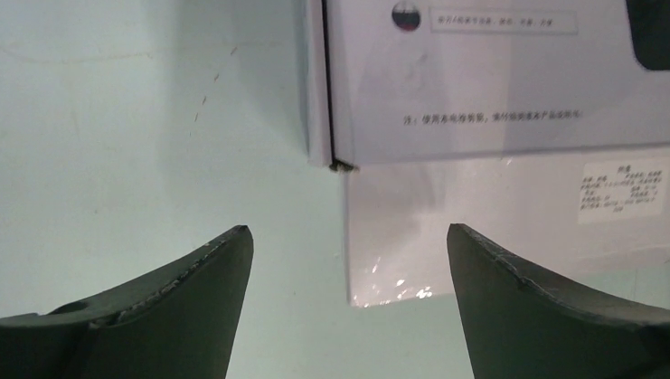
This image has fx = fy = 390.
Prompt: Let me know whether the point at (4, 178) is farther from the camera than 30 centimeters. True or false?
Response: false

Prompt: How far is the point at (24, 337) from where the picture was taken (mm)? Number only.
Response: 49

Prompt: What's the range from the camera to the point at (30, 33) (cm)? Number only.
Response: 21.7

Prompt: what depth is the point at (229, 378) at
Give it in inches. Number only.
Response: 10.2

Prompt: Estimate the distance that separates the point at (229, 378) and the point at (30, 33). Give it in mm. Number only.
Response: 233

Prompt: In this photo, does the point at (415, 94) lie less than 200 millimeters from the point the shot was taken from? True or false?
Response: true

